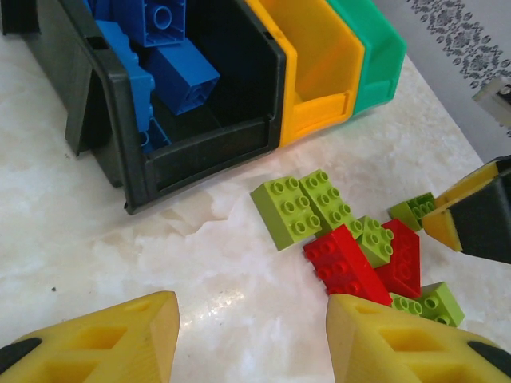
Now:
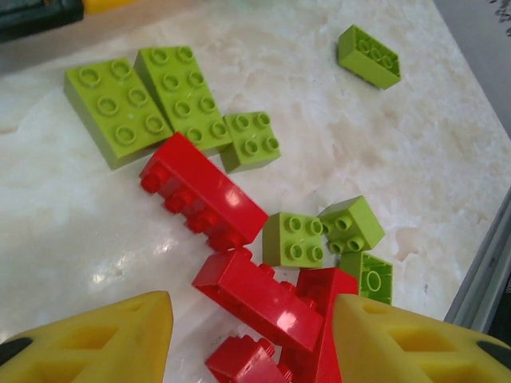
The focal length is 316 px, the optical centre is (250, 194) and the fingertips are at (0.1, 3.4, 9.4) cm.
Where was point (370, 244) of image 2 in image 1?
[455, 322]
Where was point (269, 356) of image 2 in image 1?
out of view
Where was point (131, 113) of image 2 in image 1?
[299, 213]
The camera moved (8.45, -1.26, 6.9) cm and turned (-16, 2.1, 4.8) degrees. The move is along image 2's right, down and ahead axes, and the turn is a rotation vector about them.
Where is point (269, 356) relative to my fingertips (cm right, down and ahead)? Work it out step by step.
Same point in image 1: out of view, so can't triangulate
Depth ≈ 14.5 cm
Right of the camera = (x − centre x) × depth / focal length = (269 − 250) × 14.5 / 316 = 0.9 cm
Down from the camera = (y − centre y) × depth / focal length = (356 − 194) × 14.5 / 316 = 7.4 cm
From the fingertips = (right, down, depth) − fingertips = (0.9, 7.4, 14.5) − (0.1, 3.4, 9.4) = (0.8, 4.0, 5.1) cm
Between the fingers? no
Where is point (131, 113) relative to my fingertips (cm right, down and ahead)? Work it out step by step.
Same point in image 1: (299, 213)
Lens distortion: small
Without the rotation = (299, 213) rotated by (16, -2.1, -4.8) degrees = (286, 120)
Shift in x = 286 − 131 = 155 px
Pixels from centre = 286 − 250 = 36 px
Depth = (focal length × move right − pixels from centre × move ahead) / shift = (316 × 8.45 − 36 × 6.9) / 155 = (2670.2 − 248.4) / 155 = 2421.8 / 155 = 15.6 cm
Right of the camera = (x − centre x) × depth / focal length = (131 − 250) × 15.6 / 316 = -5.9 cm
Down from the camera = (y − centre y) × depth / focal length = (113 − 194) × 15.6 / 316 = -4.0 cm
From the fingertips = (right, down, depth) − fingertips = (-5.9, -4.0, 15.6) − (0.1, 3.4, 9.4) = (-6.0, -7.4, 6.2) cm
Between the fingers? no
